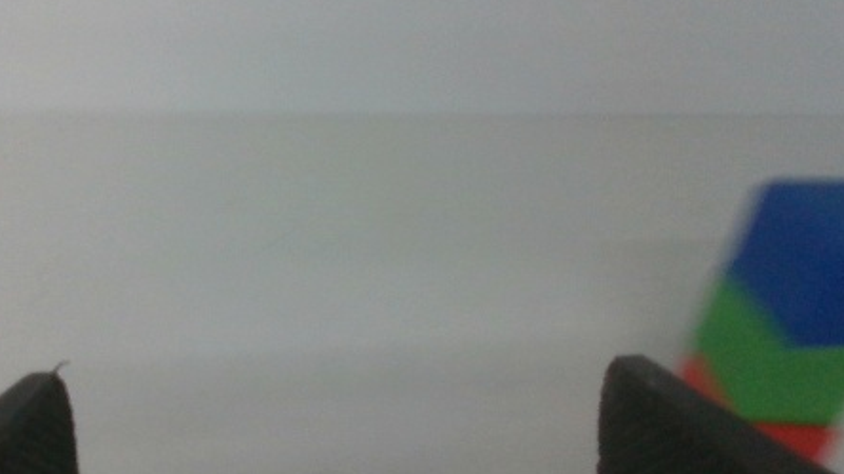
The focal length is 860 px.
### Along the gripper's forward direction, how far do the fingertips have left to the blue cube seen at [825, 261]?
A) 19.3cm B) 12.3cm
A

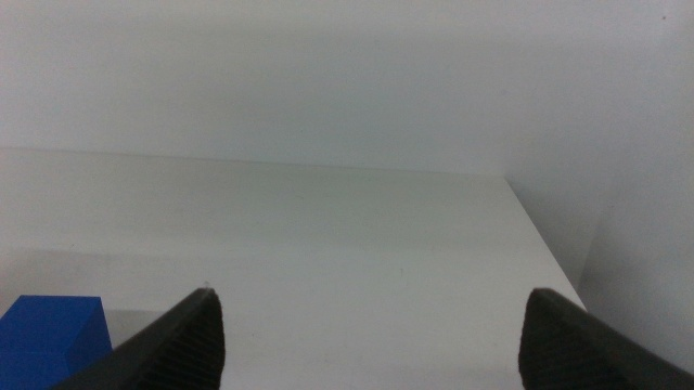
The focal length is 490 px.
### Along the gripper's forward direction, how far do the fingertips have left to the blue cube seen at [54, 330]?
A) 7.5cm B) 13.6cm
B

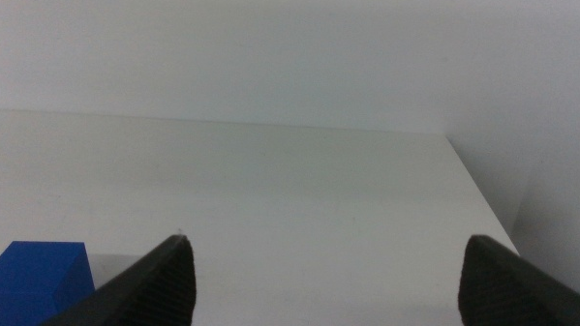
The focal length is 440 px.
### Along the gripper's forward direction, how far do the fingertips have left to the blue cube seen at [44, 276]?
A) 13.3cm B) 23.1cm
A

